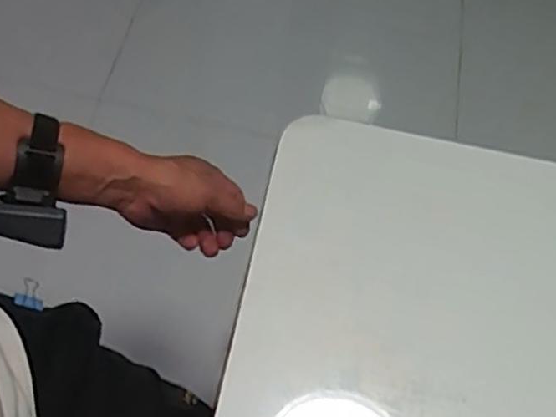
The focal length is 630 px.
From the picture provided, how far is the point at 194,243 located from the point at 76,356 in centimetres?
14.8

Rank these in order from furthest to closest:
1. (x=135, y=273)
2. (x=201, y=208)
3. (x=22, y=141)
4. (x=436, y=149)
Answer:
(x=135, y=273), (x=201, y=208), (x=22, y=141), (x=436, y=149)

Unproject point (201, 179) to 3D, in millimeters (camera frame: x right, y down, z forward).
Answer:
(-69, -26, 564)

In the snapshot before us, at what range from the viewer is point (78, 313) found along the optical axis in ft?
1.900

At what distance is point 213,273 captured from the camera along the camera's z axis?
0.619m

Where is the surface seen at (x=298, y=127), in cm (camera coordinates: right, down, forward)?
(1.4, -5.6, 43.6)

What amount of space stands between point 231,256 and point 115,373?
0.153m

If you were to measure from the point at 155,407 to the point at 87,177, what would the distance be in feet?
0.671

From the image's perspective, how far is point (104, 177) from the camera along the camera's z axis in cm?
52.3

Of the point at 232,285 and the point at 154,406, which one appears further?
the point at 232,285

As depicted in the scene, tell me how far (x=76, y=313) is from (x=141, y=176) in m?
0.148

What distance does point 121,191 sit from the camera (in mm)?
540

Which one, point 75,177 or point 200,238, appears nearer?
point 75,177

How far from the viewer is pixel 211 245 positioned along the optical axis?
1.997 feet

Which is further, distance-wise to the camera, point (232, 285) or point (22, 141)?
point (232, 285)

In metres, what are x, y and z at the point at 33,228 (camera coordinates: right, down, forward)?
(-0.200, 0.016, 0.512)

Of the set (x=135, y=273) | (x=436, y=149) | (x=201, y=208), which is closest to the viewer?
(x=436, y=149)

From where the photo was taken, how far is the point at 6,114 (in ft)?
1.616

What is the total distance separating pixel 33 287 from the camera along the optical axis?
58.9 cm

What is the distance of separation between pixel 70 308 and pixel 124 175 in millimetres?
143

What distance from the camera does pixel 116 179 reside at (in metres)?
0.533

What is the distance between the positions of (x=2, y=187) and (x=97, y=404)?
201mm

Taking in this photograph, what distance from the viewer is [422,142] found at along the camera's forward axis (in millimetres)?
441
